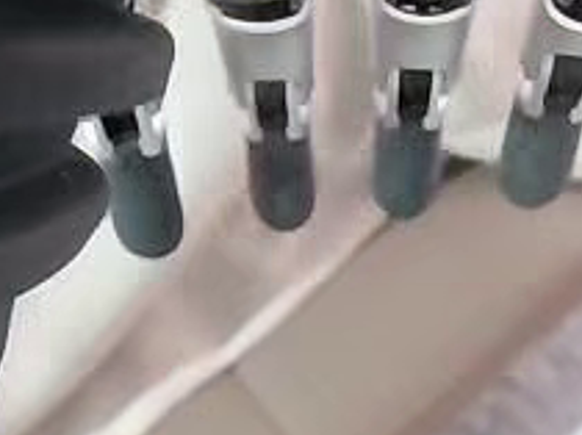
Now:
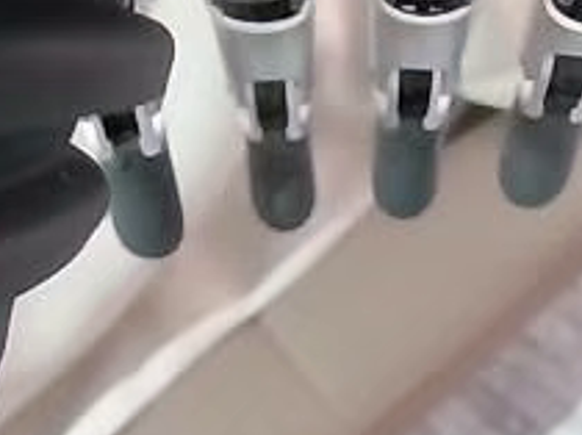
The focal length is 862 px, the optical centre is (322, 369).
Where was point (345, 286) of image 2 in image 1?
[321, 337]
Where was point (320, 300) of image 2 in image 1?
[296, 351]
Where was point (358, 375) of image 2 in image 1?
[334, 427]
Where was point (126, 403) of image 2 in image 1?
out of view
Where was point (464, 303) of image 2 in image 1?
[441, 354]
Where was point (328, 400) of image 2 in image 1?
out of view
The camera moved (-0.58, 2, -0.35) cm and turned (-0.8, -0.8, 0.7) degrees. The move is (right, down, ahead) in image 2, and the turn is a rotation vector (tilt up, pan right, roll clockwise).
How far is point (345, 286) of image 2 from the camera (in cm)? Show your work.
Match in image 1: (321, 337)
Lens distortion: small
With the camera's turn undone = (321, 337) rotated by (0.8, 0.8, -0.7) degrees = (333, 325)
Disparity in y = 325 − 286 = 39 px
Pixels from centre = 325 − 369 = -44 px
Depth = (focal length × move down − pixels from centre × move ahead) / disparity = (862 × 2 − (-44) × (-0.35)) / 39 = (1724 − 15.4) / 39 = 1708.6 / 39 = 43.8 cm
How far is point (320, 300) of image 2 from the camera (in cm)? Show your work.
Match in image 1: (296, 351)
Lens distortion: small
With the camera's turn undone = (296, 351) rotated by (0.8, 0.8, -0.7) degrees = (308, 339)
Disparity in y = 339 − 300 = 39 px
Pixels from centre = 339 − 369 = -30 px
Depth = (focal length × move down − pixels from centre × move ahead) / disparity = (862 × 2 − (-30) × (-0.35)) / 39 = (1724 − 10.5) / 39 = 1713.5 / 39 = 43.9 cm
